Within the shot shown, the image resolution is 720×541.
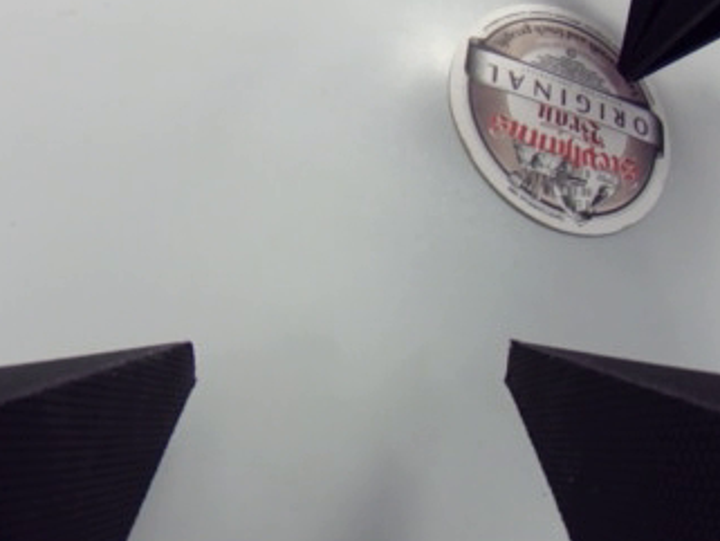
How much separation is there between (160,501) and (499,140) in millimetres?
168

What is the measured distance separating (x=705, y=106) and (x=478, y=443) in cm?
18.7

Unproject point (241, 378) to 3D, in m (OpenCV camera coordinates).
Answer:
(-0.036, 0.034, 0.152)

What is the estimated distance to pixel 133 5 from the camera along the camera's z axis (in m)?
0.168

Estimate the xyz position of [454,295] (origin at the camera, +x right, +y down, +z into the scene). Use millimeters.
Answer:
(31, 8, 164)

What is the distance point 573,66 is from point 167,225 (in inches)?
6.64

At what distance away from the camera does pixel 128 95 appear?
16.2cm

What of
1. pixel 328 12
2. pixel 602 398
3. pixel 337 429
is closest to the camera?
pixel 602 398

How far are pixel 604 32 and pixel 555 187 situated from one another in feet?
0.287

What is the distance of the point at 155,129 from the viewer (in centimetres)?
16.1

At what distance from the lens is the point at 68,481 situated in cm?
6.3

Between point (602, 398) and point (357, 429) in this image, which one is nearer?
point (602, 398)

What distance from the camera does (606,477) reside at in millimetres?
79

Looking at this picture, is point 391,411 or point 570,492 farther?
point 391,411

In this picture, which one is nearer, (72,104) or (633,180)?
(72,104)

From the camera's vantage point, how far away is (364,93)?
0.565ft

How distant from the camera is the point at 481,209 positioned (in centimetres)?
17.0

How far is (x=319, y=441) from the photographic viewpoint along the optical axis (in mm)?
151

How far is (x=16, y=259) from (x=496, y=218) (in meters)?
0.168

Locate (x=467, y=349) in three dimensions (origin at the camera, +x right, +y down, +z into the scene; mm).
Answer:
(35, 26, 162)

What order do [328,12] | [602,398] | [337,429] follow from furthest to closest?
[328,12], [337,429], [602,398]

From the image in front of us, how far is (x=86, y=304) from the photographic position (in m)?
0.149

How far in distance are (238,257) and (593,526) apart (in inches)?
4.90
